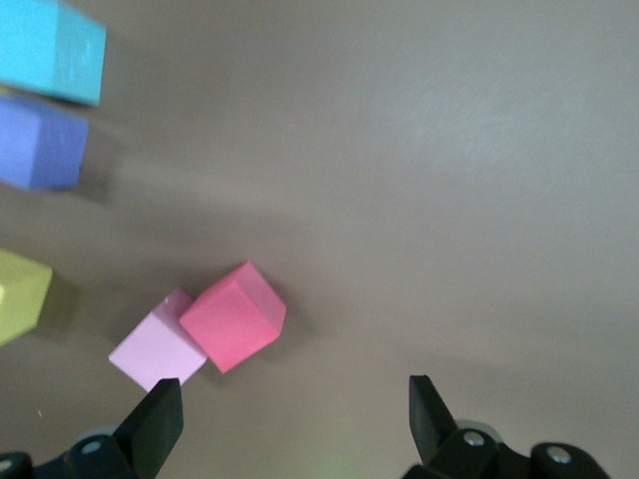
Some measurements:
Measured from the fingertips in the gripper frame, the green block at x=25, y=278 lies 249 millimeters left, 6 millimeters up and 178 millimeters forward.
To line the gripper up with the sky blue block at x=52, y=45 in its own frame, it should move 180 millimeters left and 186 millimeters up.
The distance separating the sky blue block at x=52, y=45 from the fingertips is 291 millimeters.
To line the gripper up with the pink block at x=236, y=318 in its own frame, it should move 57 millimeters left and 21 millimeters down.
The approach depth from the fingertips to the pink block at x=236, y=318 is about 149 millimeters.
